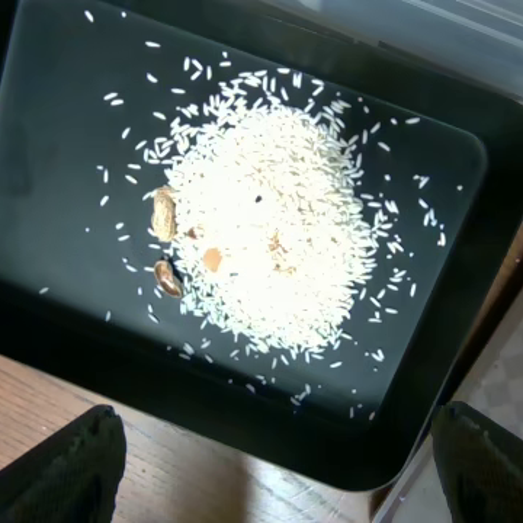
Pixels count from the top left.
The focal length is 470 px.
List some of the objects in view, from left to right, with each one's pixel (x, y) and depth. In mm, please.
1. brown nut shell: [164, 276], 255 mm
2. white rice pile: [272, 243], 243 mm

